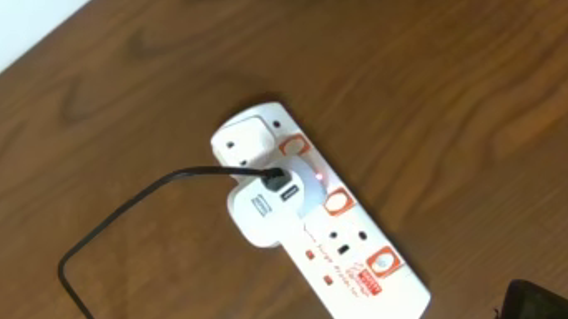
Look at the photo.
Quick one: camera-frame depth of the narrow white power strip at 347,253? 16.2 inches
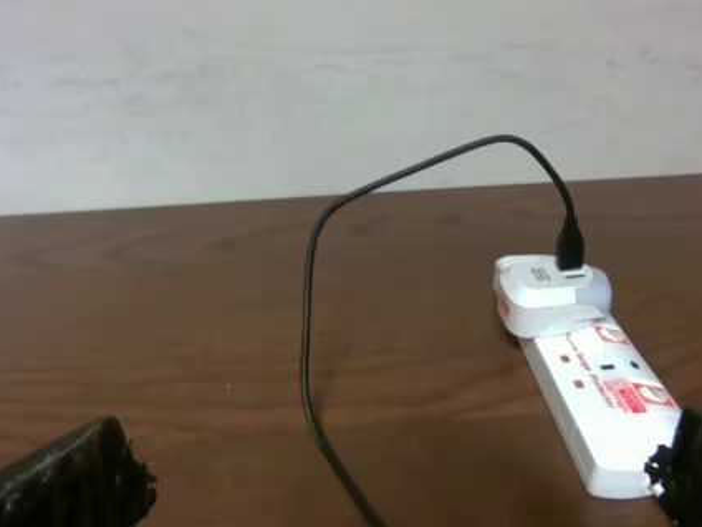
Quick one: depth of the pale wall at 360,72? 22.1 inches
